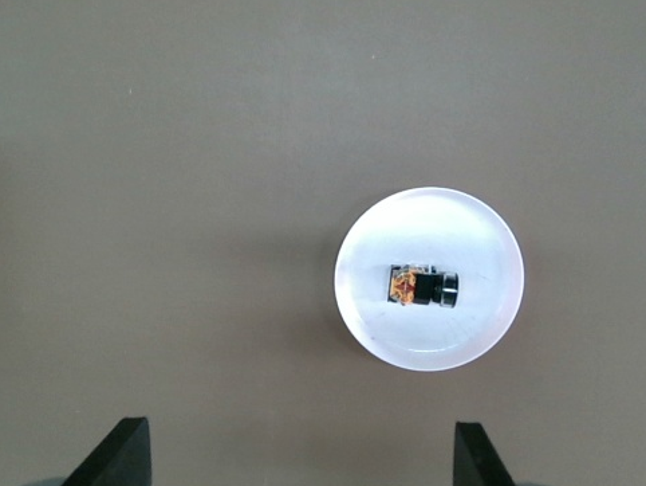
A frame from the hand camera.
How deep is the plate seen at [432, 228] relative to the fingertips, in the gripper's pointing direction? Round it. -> Looks like 14 inches.
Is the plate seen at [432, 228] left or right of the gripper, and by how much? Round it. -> 4 inches right.
